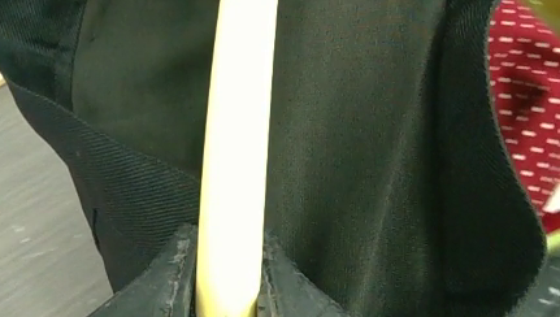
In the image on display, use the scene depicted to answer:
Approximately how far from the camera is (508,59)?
0.41m

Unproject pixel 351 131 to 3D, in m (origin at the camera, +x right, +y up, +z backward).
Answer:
(0.022, 0.009, -0.182)

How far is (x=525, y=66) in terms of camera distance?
1.329 feet

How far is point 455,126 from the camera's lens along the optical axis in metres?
0.18

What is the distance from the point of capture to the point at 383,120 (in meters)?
0.18

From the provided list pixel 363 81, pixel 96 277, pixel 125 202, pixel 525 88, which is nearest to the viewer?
pixel 125 202

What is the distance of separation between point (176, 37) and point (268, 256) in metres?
0.12

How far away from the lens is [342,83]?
0.18 meters

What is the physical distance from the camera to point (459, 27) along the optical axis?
185 millimetres

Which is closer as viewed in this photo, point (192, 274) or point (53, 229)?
point (192, 274)

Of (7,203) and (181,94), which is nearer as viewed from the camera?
(181,94)

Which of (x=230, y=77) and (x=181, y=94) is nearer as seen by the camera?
(x=230, y=77)

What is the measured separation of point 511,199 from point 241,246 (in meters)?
0.11

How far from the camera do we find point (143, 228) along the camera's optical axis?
148mm

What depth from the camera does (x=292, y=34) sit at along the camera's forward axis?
6.95 inches

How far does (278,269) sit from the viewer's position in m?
0.10

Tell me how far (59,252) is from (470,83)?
50.0cm

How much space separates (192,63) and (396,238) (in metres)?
0.09

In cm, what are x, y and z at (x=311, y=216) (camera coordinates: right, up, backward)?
(0.9, -1.8, -17.8)

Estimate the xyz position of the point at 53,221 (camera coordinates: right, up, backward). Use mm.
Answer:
(-243, -68, -587)

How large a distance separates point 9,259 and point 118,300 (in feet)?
1.79

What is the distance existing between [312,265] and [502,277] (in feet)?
0.20

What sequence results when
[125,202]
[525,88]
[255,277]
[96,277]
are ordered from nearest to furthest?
[255,277], [125,202], [525,88], [96,277]
